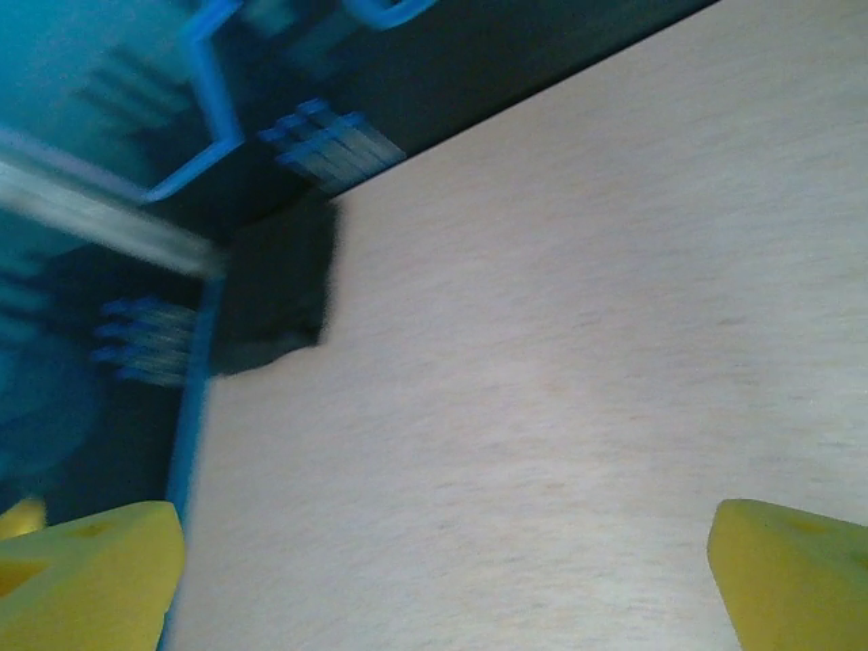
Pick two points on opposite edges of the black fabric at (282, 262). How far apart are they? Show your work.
True size ≈ 21.6 cm
Edges: (262, 365), (294, 205)
Apparent size = √((294 - 262)² + (365 - 205)²) = 163 px
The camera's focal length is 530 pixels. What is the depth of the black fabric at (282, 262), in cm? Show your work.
Depth = focal length × true size / apparent size = 530 × 21.6 / 163 = 70.2 cm
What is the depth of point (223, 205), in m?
0.771
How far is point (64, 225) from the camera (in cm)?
75.2
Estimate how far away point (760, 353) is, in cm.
35.2
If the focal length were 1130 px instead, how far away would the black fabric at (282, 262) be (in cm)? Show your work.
Depth = focal length × true size / apparent size = 1130 × 21.6 / 163 = 149.7 cm
